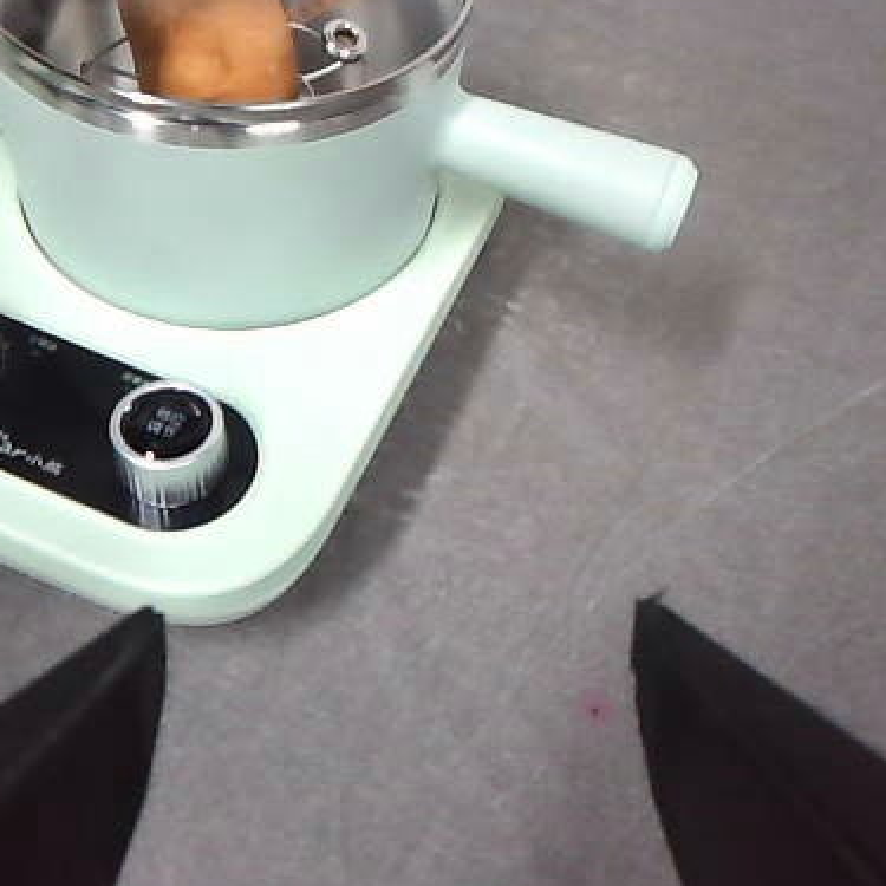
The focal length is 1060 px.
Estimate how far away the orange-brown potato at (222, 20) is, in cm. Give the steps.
Actual size ≈ 5.5 cm
Edge pixels: (124, 20), (287, 20)
Size in the image = 287 - 124 = 163 px
Distance = focal length * actual size / size in the image = 1060 * 5.5 / 163 = 35.8 cm
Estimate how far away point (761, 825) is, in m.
0.087
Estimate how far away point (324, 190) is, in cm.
32.7
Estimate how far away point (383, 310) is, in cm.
38.0
